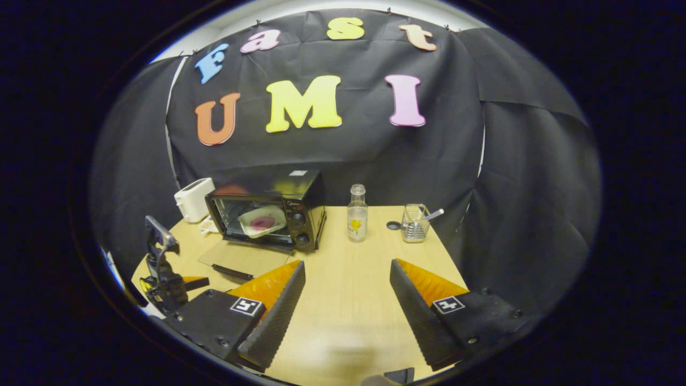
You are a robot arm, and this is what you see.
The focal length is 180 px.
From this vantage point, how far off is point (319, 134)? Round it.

roughly 70 cm

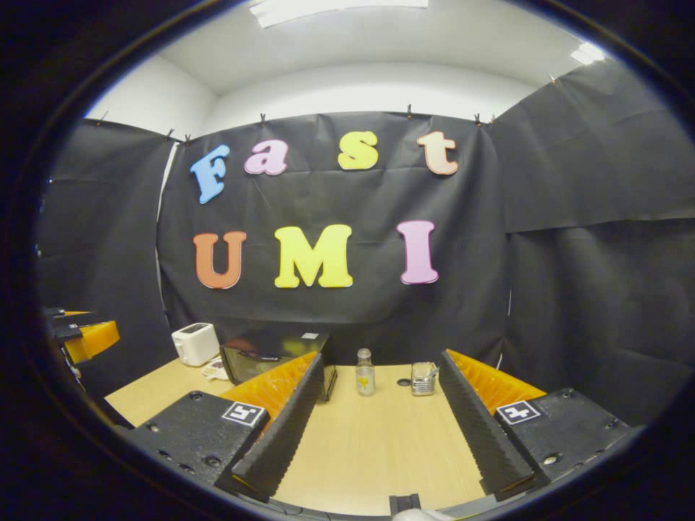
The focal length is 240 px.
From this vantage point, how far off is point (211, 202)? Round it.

roughly 105 cm

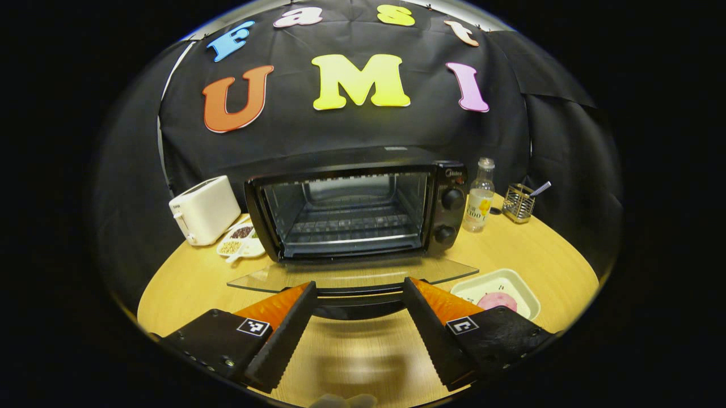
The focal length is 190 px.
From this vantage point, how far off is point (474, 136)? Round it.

roughly 56 cm

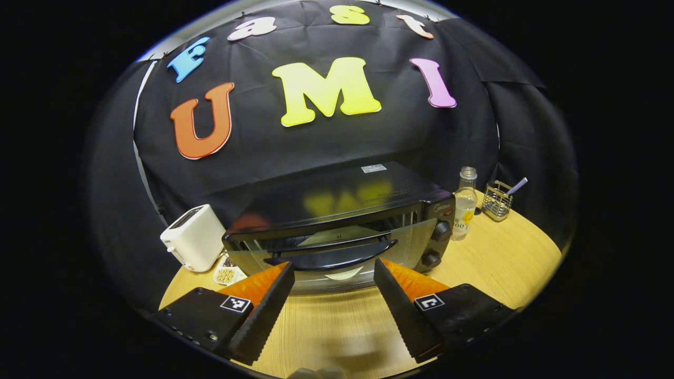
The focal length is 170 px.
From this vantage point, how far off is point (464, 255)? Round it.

roughly 25 cm

